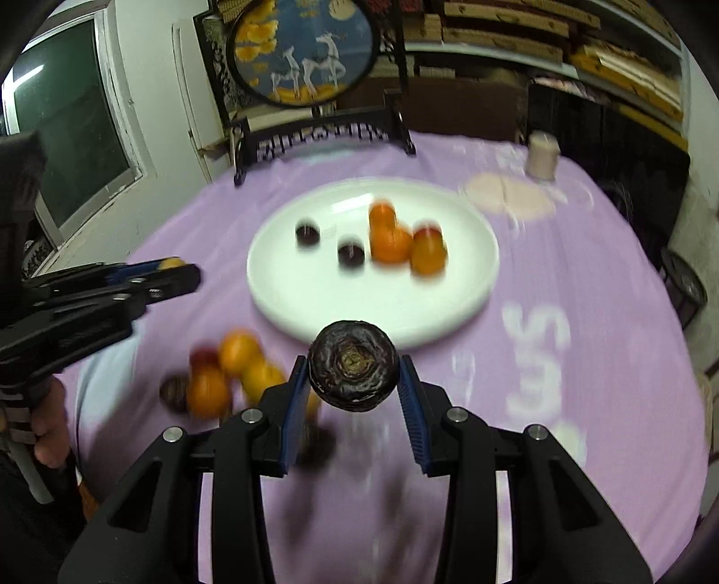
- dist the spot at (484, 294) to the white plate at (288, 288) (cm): 18.3
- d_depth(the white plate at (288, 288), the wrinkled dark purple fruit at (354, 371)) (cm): 16.3
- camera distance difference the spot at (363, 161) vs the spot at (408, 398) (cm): 41.8
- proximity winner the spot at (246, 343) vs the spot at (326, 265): spot at (246, 343)
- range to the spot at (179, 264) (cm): 15.3
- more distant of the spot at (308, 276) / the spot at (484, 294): spot at (308, 276)
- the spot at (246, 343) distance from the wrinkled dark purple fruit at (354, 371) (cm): 13.2
